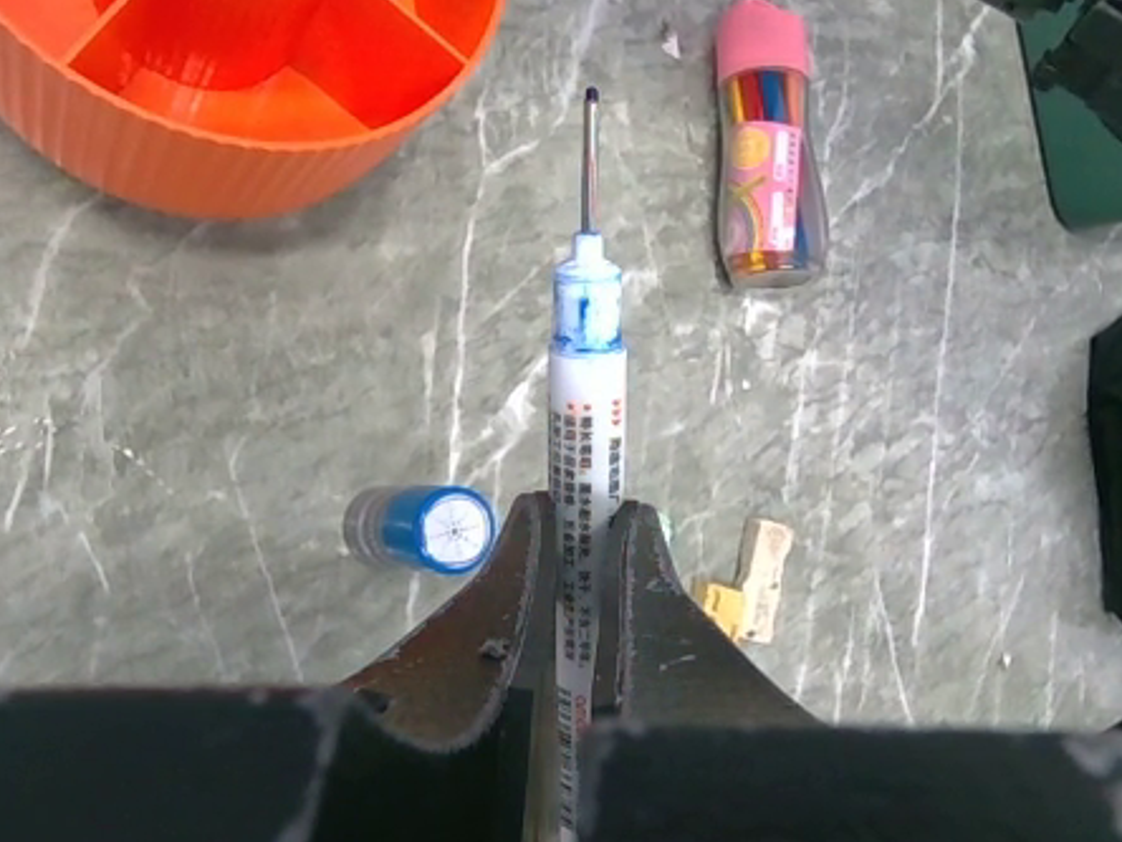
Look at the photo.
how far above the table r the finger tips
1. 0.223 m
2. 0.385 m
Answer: 1
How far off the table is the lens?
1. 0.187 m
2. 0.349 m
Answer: 2
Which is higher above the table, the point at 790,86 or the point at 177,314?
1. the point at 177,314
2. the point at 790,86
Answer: 2
